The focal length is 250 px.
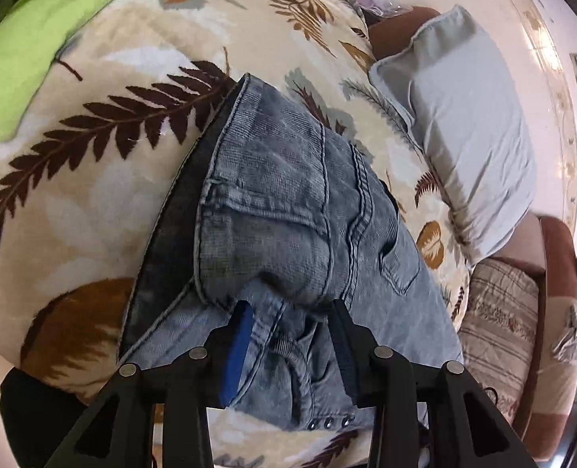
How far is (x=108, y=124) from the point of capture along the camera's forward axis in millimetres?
105

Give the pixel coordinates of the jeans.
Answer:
(286, 218)

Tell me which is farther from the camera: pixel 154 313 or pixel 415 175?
pixel 415 175

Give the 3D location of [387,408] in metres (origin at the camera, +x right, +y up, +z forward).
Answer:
(0.028, -0.048, 0.051)

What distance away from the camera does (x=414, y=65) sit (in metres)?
0.324

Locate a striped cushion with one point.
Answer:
(500, 321)

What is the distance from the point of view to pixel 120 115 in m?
0.110

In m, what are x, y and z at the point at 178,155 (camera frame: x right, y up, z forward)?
(-0.068, 0.049, 0.137)

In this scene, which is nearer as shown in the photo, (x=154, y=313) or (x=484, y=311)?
(x=154, y=313)

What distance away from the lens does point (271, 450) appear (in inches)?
6.08

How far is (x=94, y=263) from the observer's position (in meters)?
0.099

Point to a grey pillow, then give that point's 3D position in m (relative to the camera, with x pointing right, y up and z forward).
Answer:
(465, 131), at (0.359, 0.212, 0.372)

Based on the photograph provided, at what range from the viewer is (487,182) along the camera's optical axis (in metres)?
0.435

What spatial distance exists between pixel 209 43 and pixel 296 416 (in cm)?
31.4

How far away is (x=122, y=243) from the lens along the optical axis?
111mm

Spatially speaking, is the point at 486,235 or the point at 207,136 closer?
the point at 207,136

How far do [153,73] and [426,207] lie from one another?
0.478 metres

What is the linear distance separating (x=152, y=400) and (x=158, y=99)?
0.541 ft

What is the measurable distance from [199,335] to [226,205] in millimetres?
75

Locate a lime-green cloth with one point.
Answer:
(27, 52)

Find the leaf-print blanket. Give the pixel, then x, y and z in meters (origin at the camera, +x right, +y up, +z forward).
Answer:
(99, 139), at (-0.108, 0.055, 0.102)

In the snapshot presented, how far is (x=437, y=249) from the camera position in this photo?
0.452 meters
